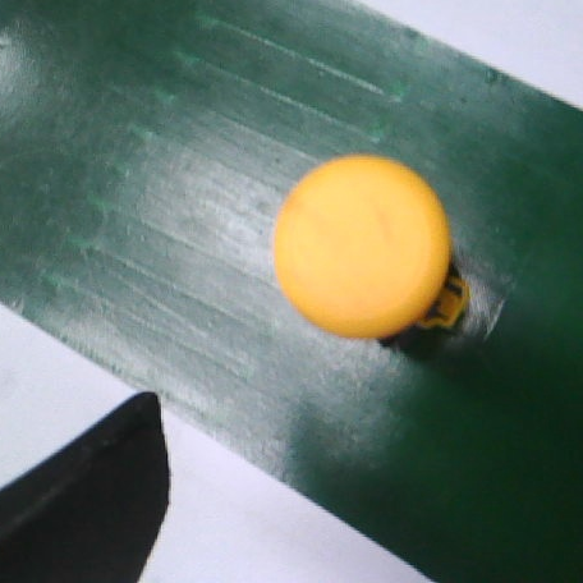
### distance camera the yellow button
Measure in m. Answer in a sentence.
It's 0.132 m away.

### Up-down offset from the TCP line to the yellow button, per the wrist camera (m)? Answer in a sentence.
Nudge it 0.031 m up.

